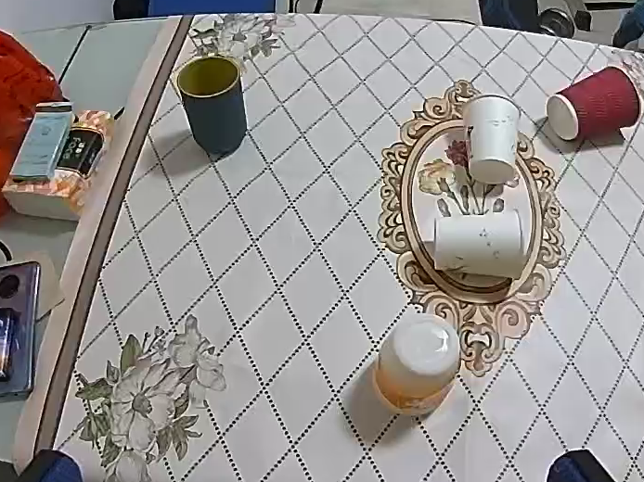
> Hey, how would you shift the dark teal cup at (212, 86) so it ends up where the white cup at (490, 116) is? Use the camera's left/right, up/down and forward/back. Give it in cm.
32 cm to the right; 3 cm down; 1 cm back
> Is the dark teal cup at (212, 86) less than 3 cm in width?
No
